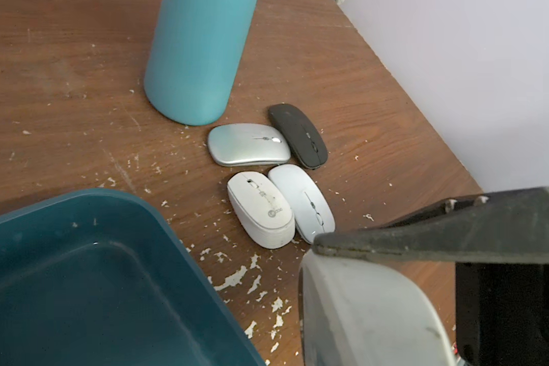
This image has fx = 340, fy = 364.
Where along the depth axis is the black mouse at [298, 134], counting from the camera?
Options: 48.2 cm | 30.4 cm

48.2 cm

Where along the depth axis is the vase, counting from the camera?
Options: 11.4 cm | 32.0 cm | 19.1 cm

32.0 cm

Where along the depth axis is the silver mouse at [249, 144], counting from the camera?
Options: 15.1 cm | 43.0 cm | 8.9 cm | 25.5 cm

43.0 cm

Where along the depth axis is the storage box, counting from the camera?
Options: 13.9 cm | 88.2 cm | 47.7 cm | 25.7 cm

25.7 cm

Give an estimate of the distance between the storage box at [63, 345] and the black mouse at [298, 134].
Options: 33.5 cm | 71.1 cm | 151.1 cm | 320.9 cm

33.5 cm

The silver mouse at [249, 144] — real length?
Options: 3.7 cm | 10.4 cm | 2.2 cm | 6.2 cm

10.4 cm

